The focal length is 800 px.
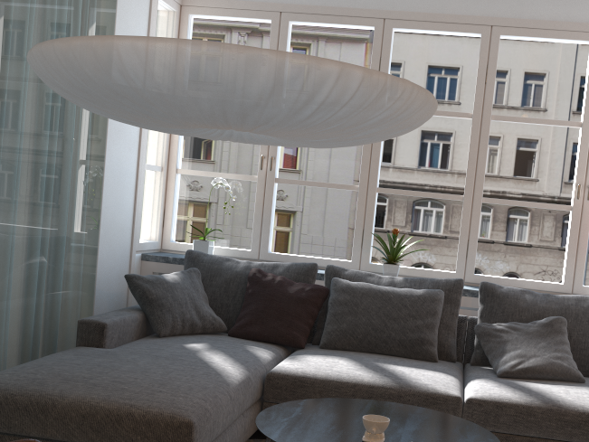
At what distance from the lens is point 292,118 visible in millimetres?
2550

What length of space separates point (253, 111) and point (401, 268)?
291cm

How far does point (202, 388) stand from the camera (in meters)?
3.27

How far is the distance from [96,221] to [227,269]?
80cm

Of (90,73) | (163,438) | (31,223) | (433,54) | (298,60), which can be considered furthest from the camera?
(433,54)

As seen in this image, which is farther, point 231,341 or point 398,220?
point 398,220

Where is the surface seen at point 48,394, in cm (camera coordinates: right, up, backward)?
(-93, -66, -305)

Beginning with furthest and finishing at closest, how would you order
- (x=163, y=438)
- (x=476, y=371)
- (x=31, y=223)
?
1. (x=476, y=371)
2. (x=31, y=223)
3. (x=163, y=438)

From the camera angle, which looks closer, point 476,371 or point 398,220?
point 476,371

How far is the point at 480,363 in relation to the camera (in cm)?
437

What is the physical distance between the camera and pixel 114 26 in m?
4.60

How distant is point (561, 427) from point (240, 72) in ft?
7.49

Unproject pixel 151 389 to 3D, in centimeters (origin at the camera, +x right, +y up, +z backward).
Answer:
(-56, -67, -318)

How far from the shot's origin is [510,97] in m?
57.9

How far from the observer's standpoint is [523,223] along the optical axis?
56.8 meters

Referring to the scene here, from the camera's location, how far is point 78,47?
8.01 feet

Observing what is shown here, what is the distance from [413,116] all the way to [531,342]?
195cm

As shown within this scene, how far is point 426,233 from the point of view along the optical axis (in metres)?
59.9

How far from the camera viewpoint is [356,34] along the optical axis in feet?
202

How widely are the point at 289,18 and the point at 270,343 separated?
7.28 ft

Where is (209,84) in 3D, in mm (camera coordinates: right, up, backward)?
(-245, 395, -2377)

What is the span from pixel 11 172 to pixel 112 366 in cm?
100

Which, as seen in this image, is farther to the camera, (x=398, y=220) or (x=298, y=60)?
(x=398, y=220)
